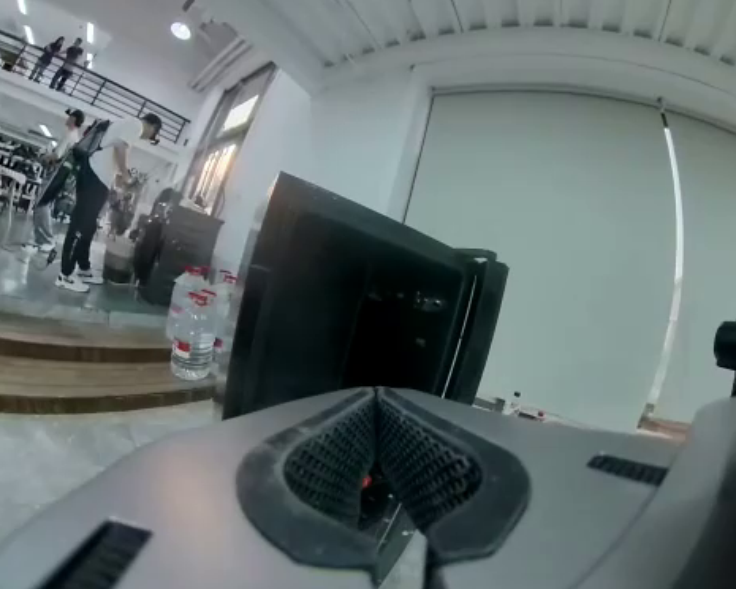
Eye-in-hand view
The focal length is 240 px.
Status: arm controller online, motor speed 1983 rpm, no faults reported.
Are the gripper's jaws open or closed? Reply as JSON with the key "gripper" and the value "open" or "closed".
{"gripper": "closed"}

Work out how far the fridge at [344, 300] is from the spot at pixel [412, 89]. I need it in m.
1.96

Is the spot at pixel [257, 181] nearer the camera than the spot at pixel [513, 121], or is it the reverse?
spot at pixel [513, 121]

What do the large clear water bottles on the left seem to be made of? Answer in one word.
Plastic

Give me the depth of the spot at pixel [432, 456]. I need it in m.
0.08

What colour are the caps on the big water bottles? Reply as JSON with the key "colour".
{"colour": "red"}

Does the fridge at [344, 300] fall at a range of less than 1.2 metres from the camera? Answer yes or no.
Yes

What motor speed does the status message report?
The reported motor speed is 1983 rpm.

